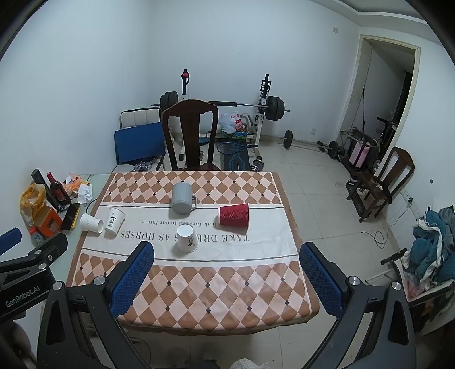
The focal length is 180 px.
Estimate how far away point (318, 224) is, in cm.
158.7
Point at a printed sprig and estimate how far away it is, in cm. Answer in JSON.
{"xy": [187, 238], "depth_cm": 52.1}
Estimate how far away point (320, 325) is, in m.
0.870
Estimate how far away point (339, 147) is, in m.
2.575
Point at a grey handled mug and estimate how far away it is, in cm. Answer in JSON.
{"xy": [182, 198], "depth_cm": 64.3}
